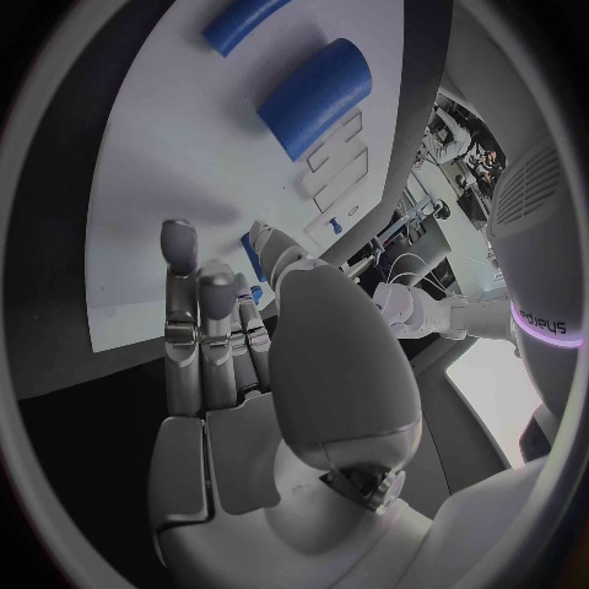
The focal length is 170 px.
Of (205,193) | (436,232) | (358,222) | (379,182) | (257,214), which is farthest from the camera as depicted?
(436,232)

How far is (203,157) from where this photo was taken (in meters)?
0.07

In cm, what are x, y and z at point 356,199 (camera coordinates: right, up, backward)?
(10.3, 12.0, -23.2)

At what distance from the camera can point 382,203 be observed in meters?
0.35

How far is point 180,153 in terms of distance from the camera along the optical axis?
0.213 ft

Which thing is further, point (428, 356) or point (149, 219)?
point (428, 356)

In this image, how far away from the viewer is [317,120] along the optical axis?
0.212 feet

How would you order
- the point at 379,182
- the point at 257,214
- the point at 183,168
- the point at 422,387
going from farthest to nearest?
1. the point at 422,387
2. the point at 379,182
3. the point at 257,214
4. the point at 183,168

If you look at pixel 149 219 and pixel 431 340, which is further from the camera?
pixel 431 340

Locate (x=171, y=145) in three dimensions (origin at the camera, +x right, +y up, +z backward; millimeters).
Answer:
(-61, 61, -58)

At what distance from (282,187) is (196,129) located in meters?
0.09

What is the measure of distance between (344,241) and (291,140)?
38.5cm

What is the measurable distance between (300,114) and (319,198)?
90 mm

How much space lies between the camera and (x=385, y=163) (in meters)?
0.20

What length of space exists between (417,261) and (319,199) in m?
1.54

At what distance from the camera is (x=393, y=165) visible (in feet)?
0.72

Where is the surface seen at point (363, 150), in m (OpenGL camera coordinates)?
(0.067, 0.106, -0.122)

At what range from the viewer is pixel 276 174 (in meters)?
0.12

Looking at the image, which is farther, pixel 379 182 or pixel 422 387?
pixel 422 387

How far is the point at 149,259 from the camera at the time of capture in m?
0.09

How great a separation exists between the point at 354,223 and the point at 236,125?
0.31m

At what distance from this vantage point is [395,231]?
121.9 centimetres

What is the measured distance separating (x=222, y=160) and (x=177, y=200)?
0.04m
